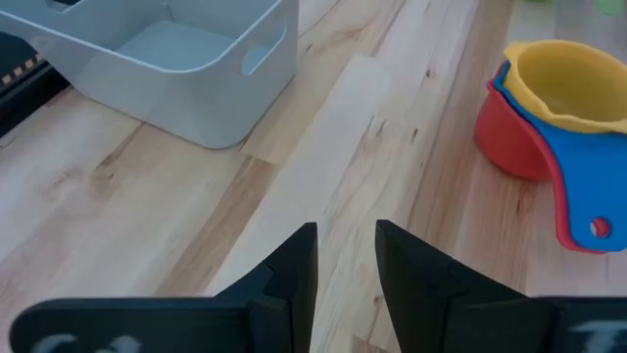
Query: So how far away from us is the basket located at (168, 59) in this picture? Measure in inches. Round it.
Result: 12 inches.
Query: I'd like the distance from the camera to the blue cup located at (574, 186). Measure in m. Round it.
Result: That's 0.17 metres.
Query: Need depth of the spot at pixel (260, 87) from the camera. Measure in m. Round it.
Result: Roughly 0.24 metres from the viewpoint.
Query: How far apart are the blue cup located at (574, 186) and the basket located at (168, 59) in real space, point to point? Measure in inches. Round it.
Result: Roughly 13 inches in a straight line.
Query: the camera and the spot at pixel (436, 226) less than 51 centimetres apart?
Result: yes
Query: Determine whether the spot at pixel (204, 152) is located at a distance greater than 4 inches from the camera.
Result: yes
